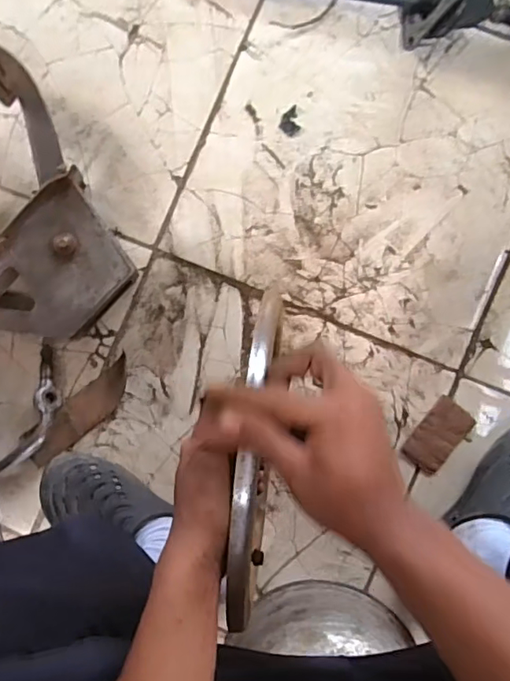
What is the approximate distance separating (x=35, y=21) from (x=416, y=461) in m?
0.723

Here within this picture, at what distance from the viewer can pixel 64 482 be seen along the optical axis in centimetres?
60.0

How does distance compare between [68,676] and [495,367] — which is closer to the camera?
[68,676]

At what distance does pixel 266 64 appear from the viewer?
70.7 centimetres

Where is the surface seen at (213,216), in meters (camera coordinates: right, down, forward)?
(-0.054, -0.152, 0.689)

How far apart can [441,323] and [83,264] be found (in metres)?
0.430

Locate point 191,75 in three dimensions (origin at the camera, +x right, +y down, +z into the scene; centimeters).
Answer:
(-8.2, -32.4, 70.1)

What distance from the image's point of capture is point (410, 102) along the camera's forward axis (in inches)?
27.72

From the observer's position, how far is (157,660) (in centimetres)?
32.0

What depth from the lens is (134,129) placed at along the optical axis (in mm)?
695

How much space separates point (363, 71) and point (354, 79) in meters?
0.015

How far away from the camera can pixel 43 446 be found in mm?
639

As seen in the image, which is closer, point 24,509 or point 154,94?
point 24,509

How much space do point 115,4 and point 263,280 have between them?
39.2 cm

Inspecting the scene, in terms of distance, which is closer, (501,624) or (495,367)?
(501,624)

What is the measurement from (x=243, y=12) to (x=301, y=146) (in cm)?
18.0

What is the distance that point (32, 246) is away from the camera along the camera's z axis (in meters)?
0.608

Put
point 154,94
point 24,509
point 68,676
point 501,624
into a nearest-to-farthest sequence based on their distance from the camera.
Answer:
1. point 501,624
2. point 68,676
3. point 24,509
4. point 154,94

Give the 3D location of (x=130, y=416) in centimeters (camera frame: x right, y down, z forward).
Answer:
(-15.8, 9.6, 66.1)

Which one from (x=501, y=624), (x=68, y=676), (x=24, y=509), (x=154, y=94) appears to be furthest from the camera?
(x=154, y=94)

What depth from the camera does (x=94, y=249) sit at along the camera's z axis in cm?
61.9

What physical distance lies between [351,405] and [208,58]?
54.2cm

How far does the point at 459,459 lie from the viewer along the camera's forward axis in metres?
0.654
